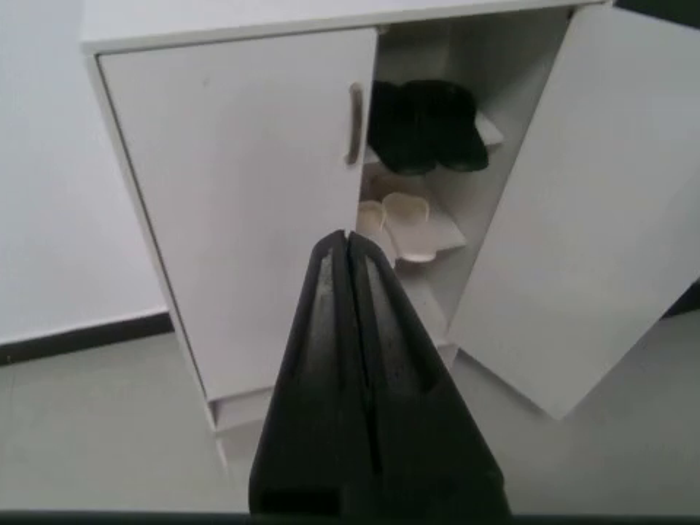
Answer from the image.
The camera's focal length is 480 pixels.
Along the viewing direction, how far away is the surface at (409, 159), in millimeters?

It's about 606 mm away.

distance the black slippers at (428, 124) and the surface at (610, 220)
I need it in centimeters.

My estimate is 25.1 cm.

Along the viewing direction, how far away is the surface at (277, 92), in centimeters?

42.7 cm or so.

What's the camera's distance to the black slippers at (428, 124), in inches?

About 25.8 in from the camera.

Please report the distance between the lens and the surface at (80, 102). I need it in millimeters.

About 631 mm.

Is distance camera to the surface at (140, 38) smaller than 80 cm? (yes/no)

Yes

